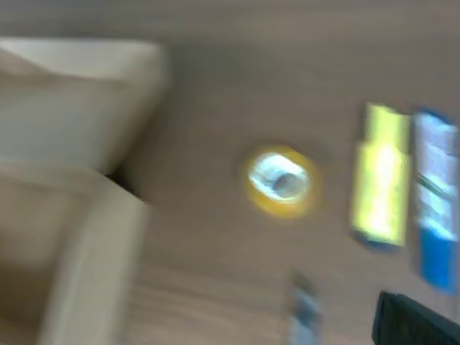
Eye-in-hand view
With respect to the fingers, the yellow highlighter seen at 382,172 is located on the right.
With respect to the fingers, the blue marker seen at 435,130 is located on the right.
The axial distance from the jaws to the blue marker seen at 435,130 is 25.3 cm.
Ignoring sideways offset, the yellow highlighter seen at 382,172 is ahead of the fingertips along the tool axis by 23.2 cm.
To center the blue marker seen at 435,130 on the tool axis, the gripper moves 21.3 cm to the right and 4.7 cm down.
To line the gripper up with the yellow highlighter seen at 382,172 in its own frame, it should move 16.4 cm to the right and 7.6 cm down.
